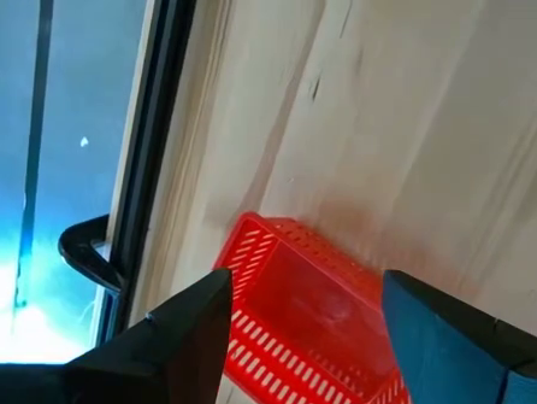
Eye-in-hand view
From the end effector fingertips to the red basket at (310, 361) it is 21.1 centimeters.
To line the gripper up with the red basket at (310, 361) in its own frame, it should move 1.3 centimeters right and 14.9 centimeters down.
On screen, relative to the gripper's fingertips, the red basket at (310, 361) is lower.
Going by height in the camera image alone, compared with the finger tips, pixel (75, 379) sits lower.
